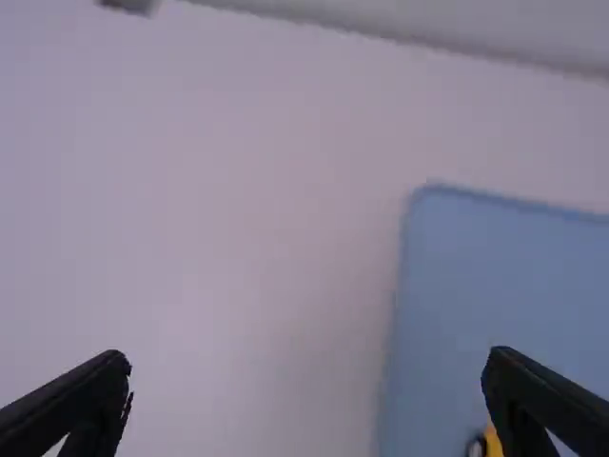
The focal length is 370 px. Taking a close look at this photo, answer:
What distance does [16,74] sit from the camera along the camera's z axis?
394mm

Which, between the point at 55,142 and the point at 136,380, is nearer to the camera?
the point at 136,380

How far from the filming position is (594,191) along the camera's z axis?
0.384m

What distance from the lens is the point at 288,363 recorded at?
12.89 inches

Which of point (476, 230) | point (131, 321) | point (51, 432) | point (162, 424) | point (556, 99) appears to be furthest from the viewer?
point (556, 99)

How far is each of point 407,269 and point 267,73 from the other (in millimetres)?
256

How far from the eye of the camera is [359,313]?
0.341 metres

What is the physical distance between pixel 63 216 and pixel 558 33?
54.9cm

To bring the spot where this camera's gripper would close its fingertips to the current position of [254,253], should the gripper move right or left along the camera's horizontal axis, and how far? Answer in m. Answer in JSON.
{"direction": "left", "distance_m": 0.049}

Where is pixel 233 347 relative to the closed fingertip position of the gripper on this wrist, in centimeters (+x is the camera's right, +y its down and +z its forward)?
(-6.4, 6.6, 23.4)

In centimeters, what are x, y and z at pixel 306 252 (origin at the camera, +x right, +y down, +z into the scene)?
(0.1, 1.9, 35.5)

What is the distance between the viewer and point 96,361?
0.272 feet

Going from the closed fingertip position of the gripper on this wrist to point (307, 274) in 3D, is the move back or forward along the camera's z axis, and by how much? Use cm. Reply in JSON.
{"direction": "forward", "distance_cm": 25.4}

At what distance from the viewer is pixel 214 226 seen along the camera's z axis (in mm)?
358

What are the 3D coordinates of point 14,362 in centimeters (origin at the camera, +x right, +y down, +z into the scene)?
(-25.1, 11.1, 31.9)

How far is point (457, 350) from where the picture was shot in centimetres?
33.4

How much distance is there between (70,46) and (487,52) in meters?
0.476

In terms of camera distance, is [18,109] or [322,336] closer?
[322,336]

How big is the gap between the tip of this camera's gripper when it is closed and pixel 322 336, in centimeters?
24.7

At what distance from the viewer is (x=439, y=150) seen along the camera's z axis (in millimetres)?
390

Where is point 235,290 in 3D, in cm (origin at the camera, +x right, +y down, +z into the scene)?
(-6.4, 5.3, 34.2)

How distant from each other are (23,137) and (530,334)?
53.0 cm

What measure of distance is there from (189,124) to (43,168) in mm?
150

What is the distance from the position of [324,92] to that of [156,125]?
0.594ft

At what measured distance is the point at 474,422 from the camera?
0.317 meters

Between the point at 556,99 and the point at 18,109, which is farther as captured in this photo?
the point at 556,99

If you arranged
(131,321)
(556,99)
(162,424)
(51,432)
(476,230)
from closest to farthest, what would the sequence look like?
(51,432) < (162,424) < (131,321) < (476,230) < (556,99)
